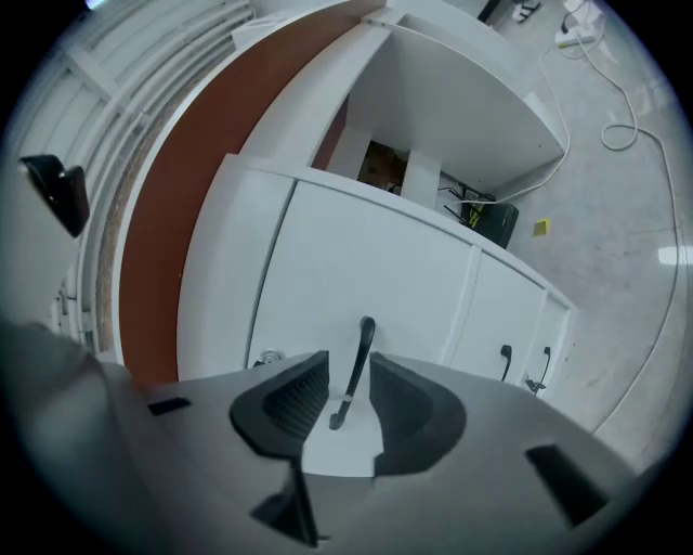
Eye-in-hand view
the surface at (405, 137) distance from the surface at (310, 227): 26.2 inches.
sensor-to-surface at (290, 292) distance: 5.0 inches.
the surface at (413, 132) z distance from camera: 18.6 inches.
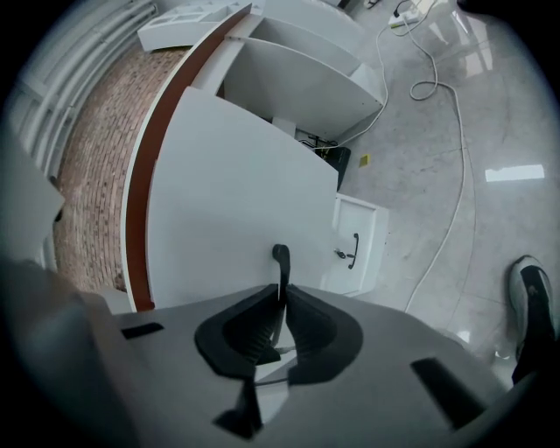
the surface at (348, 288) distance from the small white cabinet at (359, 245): 6.0 inches.
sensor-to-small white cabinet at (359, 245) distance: 15.3 inches.
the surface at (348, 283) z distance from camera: 15.5 inches.
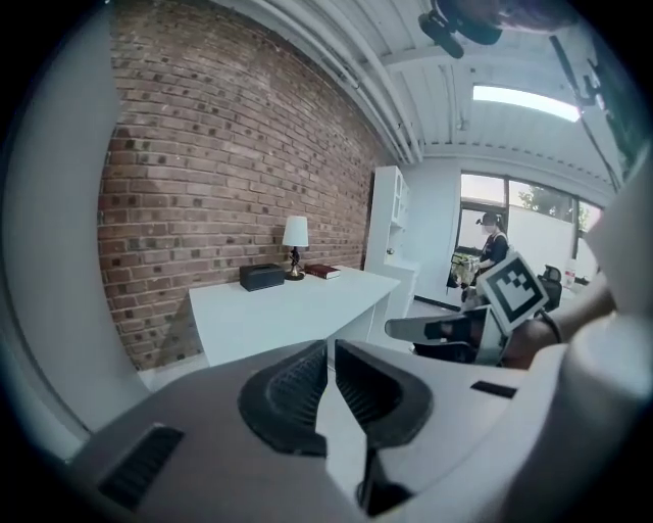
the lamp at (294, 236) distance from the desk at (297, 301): 14.8 inches.
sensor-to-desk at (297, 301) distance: 26.0 inches.
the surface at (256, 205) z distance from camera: 31.0 inches.
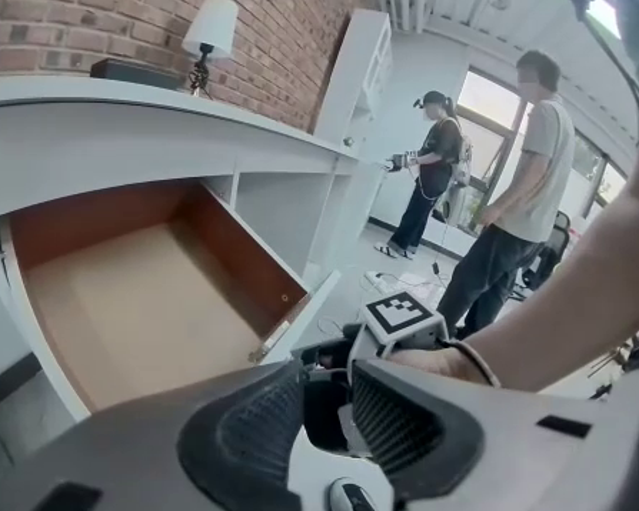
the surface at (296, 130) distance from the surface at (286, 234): 25.1 inches.
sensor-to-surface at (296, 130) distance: 12.2 inches.
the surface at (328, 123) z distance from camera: 58.8 inches.
